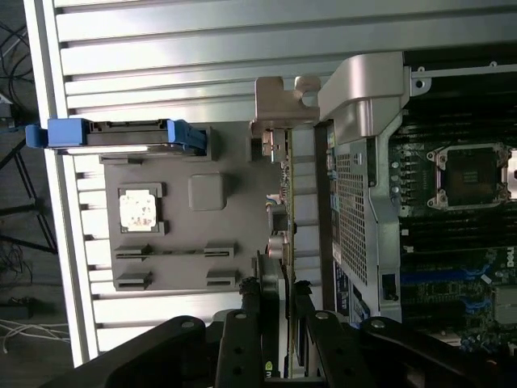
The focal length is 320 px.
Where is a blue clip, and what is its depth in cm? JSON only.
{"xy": [182, 133], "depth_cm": 23.9}
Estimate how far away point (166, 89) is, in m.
0.389
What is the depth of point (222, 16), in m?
0.378
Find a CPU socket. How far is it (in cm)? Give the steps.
Location: (471, 171)
Edges: (436, 177), (506, 176)
Span in the image = sqrt((506 - 436)^2 + (177 - 176)^2) = 70 px
True span: about 8.2 cm
Distance from the camera = focal length * true span / span in the image = 320 * 8.2 / 70 = 37.5 cm
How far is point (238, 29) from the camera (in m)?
0.379
